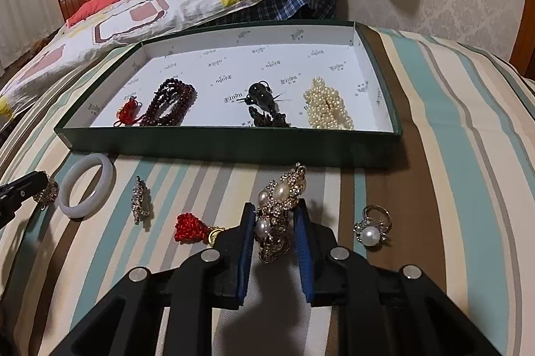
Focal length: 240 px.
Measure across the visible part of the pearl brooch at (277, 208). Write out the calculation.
Physical size ≈ 4.8 cm
Edges: (263, 262), (287, 171)
Apparent size = √((287 − 263)² + (262 − 171)²) = 94 px
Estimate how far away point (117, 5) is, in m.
0.93
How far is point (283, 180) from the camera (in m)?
0.12
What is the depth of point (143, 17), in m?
0.58
